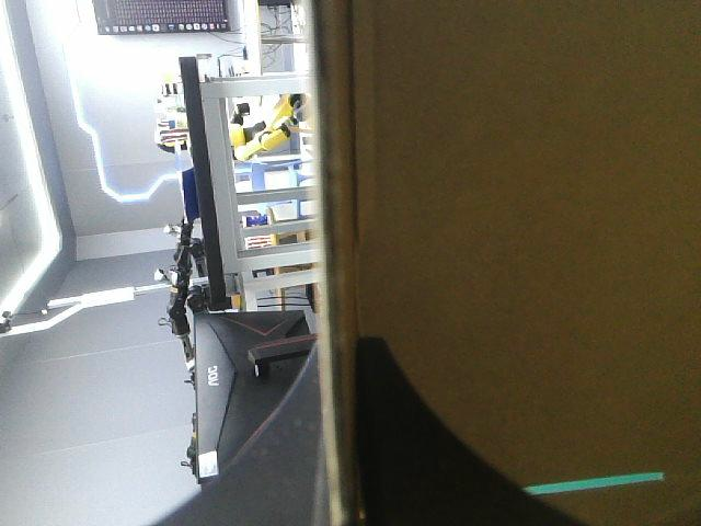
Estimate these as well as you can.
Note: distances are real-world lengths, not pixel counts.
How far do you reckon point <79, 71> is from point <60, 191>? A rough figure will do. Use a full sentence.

distance from point <79, 71> to point <60, 191> is roughly 1.2 meters

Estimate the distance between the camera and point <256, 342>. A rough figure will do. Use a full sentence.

Point <256, 342> has a depth from the camera of 1.8 meters.

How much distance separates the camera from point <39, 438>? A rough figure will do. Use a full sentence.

Point <39, 438> sits 3.6 meters from the camera.

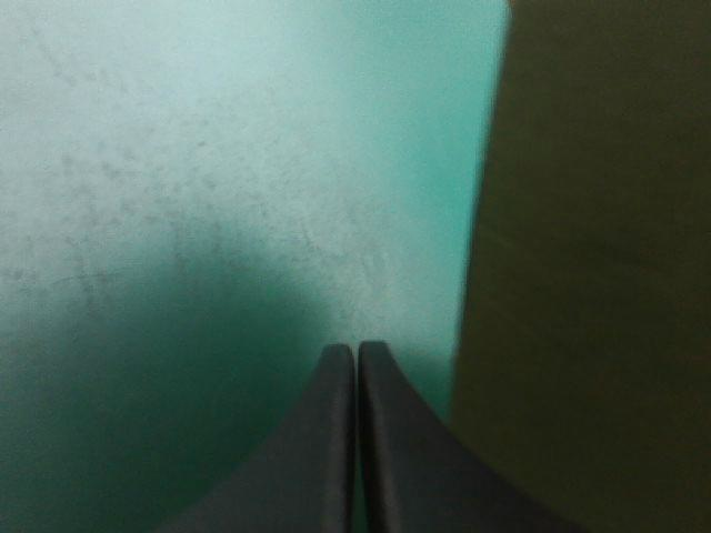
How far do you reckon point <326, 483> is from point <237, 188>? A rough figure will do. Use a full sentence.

distance from point <326, 483> to point <237, 188> is roughly 0.3 meters

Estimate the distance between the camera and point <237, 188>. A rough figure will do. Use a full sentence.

Point <237, 188> has a depth from the camera of 0.3 meters.

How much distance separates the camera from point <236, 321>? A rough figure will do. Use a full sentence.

Point <236, 321> sits 0.3 meters from the camera.

